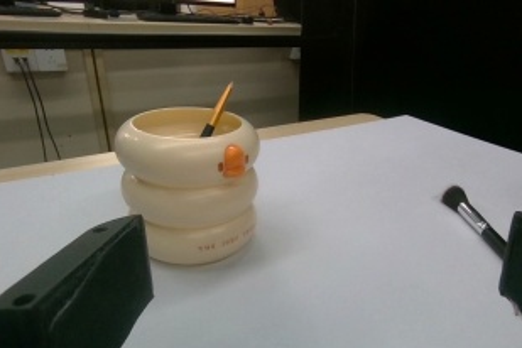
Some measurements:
* **depth of the makeup brush at (453, 198):** 15 in
* **the cup at (188, 183) width:** 4 in
